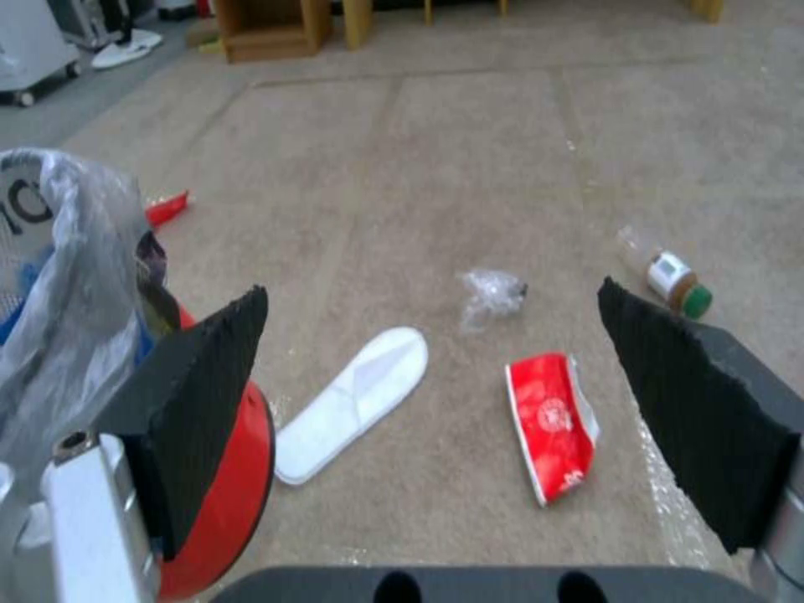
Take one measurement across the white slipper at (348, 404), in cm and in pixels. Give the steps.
True size ≈ 9.0 cm
Edges: (329, 384), (370, 427)
Size in pixels = √((370 - 329)² + (427 - 384)²) = 59 px
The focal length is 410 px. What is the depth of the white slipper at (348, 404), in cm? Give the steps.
Depth = focal length × true size / size in pixels = 410 × 9.0 / 59 = 62.5 cm
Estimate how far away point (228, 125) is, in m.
1.333
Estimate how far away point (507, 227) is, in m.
0.851
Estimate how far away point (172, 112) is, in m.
1.459
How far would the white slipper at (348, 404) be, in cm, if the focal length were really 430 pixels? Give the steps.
Depth = focal length × true size / size in pixels = 430 × 9.0 / 59 = 65.6 cm
